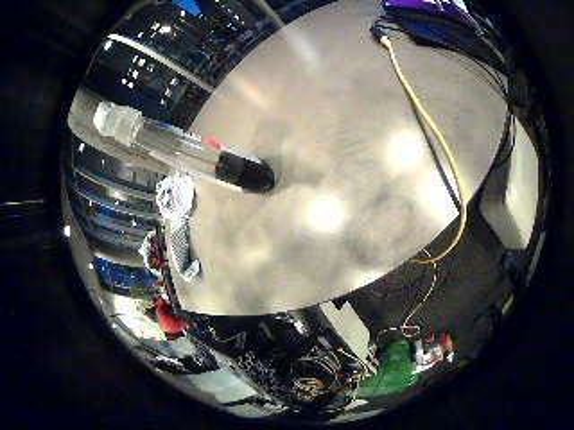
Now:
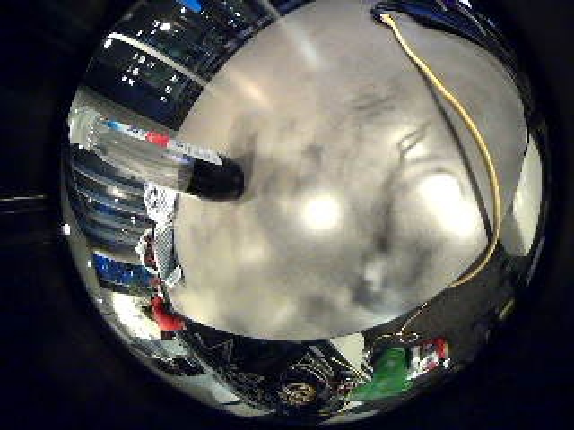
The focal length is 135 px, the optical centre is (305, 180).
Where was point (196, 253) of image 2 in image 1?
[213, 249]
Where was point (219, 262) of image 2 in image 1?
[241, 255]
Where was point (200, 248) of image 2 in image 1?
[218, 244]
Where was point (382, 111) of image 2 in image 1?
[383, 132]
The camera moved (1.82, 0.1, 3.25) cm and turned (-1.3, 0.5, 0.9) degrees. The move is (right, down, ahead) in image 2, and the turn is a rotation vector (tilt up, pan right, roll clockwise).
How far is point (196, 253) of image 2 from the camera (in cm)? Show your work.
Same point in image 1: (213, 249)
Lens distortion: too large to triangulate
Depth ≈ 17.7 cm
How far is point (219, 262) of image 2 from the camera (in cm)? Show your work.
Same point in image 1: (241, 255)
Lens distortion: too large to triangulate
Depth ≈ 13.9 cm
